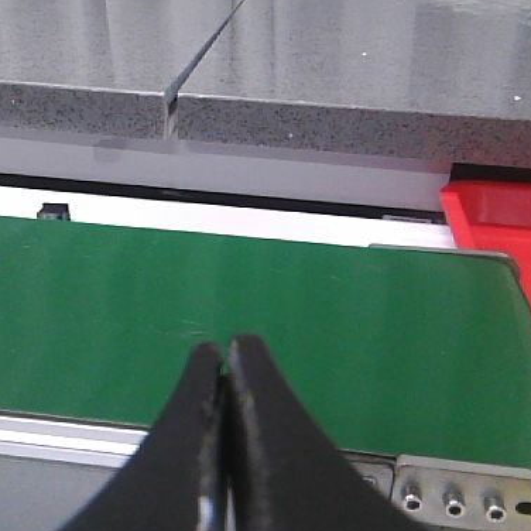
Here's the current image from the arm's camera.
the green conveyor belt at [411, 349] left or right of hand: Right.
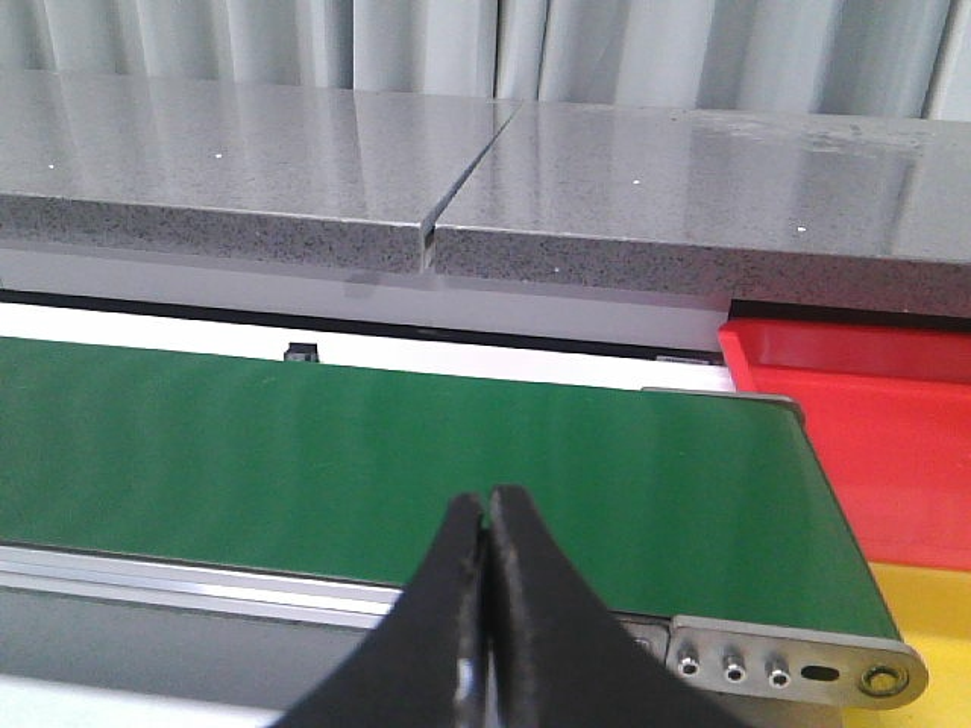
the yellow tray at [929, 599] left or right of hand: Right.
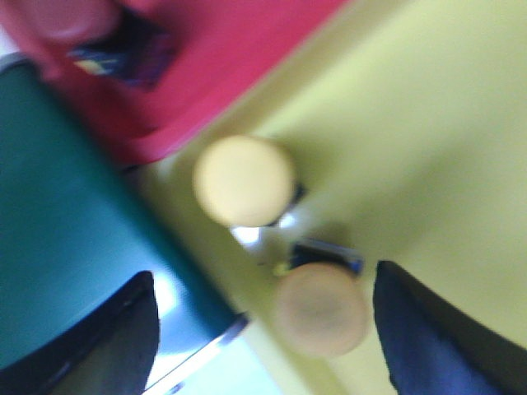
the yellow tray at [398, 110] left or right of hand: Right.
